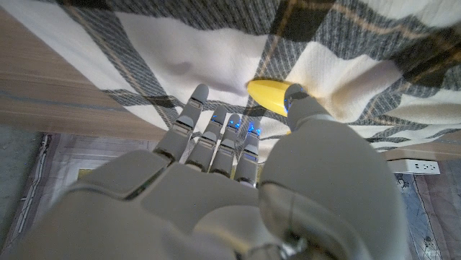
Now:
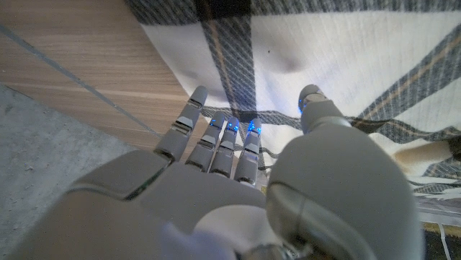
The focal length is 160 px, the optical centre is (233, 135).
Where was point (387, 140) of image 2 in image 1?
[328, 59]
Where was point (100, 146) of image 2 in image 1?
out of view
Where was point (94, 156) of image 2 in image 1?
out of view
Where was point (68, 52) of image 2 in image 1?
out of view
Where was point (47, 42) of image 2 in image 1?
out of view
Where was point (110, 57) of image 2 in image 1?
out of view
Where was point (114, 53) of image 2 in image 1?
out of view
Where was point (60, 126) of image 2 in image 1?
out of view
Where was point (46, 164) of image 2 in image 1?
out of view
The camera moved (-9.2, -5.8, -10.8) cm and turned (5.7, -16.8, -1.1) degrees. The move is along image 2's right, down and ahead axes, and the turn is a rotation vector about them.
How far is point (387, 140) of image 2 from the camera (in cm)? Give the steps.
Match in image 1: (328, 59)
Lens distortion: small, but non-square pixels can throw off triangulation
Estimated depth ≈ 23.5 cm
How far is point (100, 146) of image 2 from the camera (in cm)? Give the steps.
Match in image 1: out of view, so can't triangulate
Estimated depth ≈ 52.4 cm
